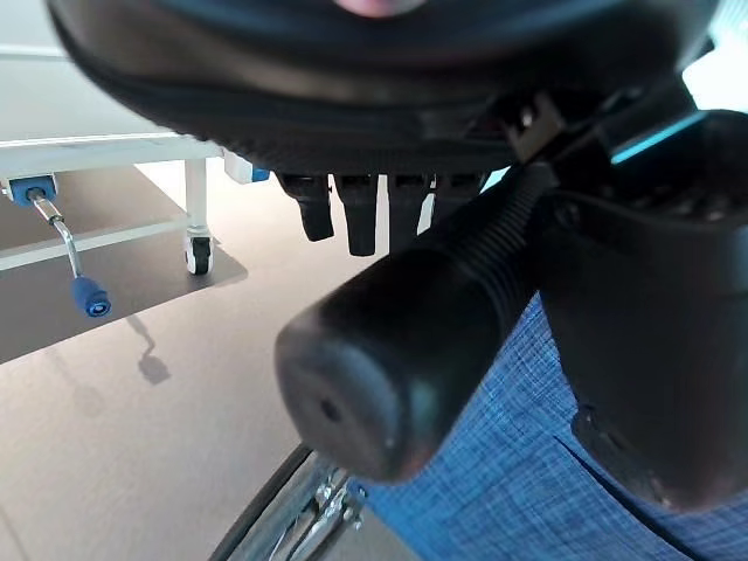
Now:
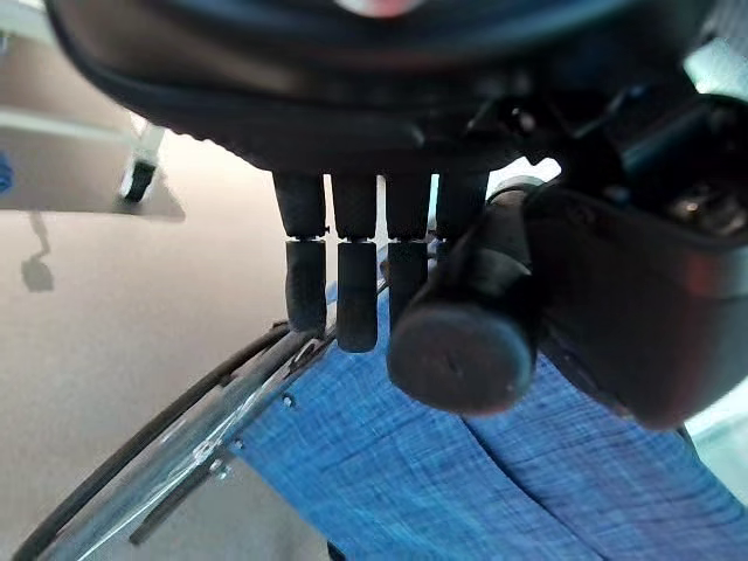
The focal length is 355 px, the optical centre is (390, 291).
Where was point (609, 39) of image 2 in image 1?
on the gripper
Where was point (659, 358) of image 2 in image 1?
on the gripper
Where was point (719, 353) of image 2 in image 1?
on the gripper
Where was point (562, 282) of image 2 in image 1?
on the gripper
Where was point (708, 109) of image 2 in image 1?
on the gripper
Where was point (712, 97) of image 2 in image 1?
on the gripper
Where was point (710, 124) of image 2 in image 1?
on the gripper
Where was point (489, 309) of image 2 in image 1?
on the gripper
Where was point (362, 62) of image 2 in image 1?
on the gripper
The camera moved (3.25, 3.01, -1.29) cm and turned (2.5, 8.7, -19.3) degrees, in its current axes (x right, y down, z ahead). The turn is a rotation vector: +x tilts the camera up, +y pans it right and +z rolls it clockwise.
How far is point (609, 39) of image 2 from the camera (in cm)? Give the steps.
Same point in image 1: it moves with the camera, so can't triangulate
Depth by eye ≈ 4.4 cm
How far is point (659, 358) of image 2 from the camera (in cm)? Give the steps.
Same point in image 1: it moves with the camera, so can't triangulate
Depth by eye ≈ 5.8 cm
